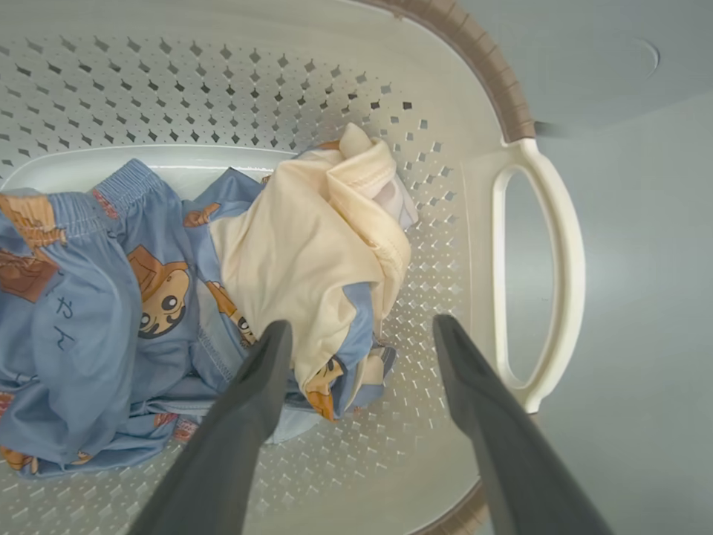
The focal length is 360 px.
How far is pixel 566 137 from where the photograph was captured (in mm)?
362

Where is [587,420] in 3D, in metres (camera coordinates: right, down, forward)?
(0.248, 0.163, 0.376)

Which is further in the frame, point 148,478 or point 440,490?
point 148,478

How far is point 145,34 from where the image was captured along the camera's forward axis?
0.14 meters

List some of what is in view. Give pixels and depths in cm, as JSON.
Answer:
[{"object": "clothes", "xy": [104, 297], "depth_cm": 16.0}, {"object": "basket", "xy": [177, 82], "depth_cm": 16.9}]

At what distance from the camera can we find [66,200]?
0.15m

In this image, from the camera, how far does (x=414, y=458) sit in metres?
0.17

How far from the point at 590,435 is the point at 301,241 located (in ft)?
1.31

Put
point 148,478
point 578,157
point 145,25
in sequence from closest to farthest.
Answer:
point 145,25
point 148,478
point 578,157

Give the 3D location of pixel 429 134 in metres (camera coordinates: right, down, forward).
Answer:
(0.033, -0.058, 0.163)

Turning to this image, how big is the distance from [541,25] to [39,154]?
0.27m

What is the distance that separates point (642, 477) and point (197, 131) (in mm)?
582

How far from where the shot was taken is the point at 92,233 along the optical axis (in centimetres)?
15.9

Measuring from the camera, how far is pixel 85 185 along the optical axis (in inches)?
7.99

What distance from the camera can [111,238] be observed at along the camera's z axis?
168mm

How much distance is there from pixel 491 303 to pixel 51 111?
0.729ft

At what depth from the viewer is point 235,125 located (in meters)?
0.20

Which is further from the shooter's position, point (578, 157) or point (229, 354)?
point (578, 157)
